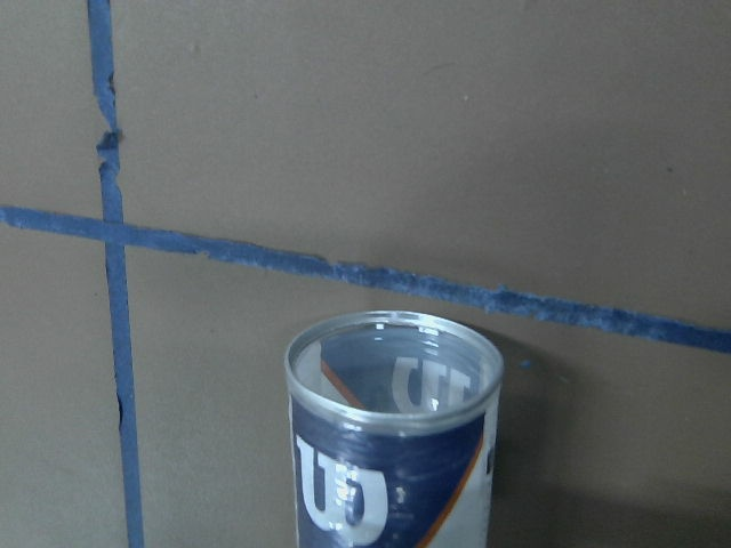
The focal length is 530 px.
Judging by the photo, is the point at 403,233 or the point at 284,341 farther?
the point at 284,341

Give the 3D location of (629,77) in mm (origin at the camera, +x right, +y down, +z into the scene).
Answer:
(89, -67, 179)

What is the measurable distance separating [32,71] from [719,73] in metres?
0.263

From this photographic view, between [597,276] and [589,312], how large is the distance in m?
0.014

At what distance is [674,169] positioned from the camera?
0.184m

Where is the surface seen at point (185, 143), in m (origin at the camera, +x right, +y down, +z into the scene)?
(-0.075, -0.056, 0.220)

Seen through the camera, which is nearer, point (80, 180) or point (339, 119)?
point (339, 119)

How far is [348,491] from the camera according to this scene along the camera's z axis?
0.173 metres

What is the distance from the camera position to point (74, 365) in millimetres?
270

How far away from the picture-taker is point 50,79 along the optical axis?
0.736 feet

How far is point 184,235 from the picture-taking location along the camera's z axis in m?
0.234

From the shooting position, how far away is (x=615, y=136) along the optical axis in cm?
18.5

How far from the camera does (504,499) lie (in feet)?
0.782

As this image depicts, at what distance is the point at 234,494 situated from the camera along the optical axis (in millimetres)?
275

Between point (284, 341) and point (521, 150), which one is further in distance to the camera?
point (284, 341)

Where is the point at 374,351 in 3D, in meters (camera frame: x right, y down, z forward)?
(0.003, 0.031, 0.220)

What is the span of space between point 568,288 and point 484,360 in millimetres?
43

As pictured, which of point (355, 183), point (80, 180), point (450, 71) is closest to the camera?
point (450, 71)

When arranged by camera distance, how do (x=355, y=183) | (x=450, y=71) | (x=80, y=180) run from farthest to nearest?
(x=80, y=180), (x=355, y=183), (x=450, y=71)

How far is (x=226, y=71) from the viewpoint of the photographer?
0.680 ft

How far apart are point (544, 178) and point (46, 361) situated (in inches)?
10.09

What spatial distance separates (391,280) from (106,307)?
5.52 inches

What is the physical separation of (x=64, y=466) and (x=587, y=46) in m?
0.326
